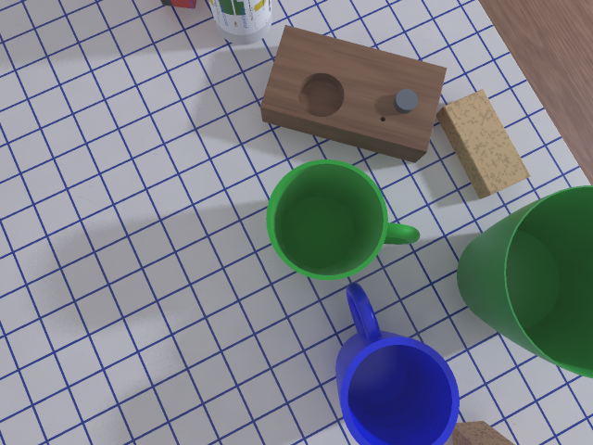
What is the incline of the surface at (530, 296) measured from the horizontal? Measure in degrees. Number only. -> 0
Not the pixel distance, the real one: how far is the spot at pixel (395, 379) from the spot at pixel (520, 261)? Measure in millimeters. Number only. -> 144
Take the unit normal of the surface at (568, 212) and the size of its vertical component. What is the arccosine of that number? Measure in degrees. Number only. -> 81
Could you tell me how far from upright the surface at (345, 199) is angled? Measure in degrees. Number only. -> 7
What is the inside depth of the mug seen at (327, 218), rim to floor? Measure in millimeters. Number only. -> 79
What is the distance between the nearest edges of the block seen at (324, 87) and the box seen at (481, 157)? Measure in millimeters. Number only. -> 7
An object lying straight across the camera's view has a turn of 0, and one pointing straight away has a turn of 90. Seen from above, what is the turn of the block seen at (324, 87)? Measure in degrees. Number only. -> 15
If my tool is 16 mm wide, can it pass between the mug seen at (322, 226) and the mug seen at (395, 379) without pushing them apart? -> no
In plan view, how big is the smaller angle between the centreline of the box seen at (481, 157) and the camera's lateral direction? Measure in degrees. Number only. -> 65
